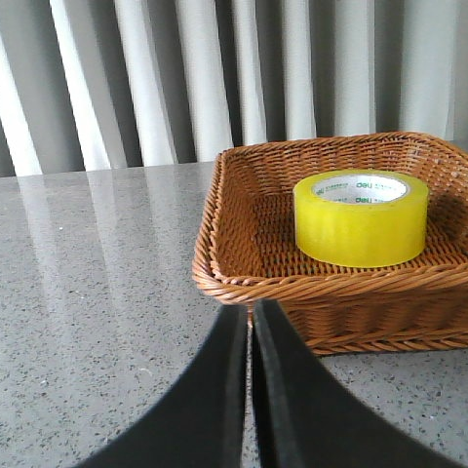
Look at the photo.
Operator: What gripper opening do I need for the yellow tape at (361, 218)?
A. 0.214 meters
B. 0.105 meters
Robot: B. 0.105 meters
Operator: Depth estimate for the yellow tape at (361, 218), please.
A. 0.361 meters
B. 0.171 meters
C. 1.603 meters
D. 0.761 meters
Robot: A. 0.361 meters
